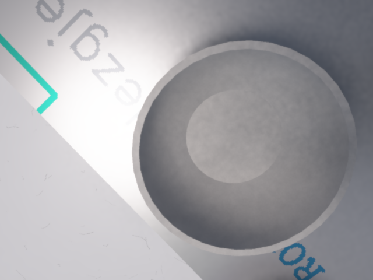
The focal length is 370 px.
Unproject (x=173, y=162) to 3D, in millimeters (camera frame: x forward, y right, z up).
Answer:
(173, -6, -11)

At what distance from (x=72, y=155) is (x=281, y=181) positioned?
105 millimetres

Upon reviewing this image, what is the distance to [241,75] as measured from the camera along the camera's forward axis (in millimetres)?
163

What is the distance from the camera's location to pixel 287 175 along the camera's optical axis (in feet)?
0.57

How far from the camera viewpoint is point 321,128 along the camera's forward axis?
159 millimetres

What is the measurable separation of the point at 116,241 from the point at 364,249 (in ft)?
0.43

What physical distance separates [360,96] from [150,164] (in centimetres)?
10.3

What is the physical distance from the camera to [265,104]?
17.2 centimetres

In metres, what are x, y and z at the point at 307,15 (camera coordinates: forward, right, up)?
(0.166, 0.054, 0.056)

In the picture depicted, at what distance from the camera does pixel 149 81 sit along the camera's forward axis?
17.4cm

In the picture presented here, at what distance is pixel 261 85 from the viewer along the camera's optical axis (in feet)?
0.55

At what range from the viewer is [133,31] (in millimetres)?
169

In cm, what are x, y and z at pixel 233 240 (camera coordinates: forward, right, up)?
(16.1, 2.0, -4.4)

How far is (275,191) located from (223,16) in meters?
0.08

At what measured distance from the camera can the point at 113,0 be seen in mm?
166

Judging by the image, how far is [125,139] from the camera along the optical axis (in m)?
0.18
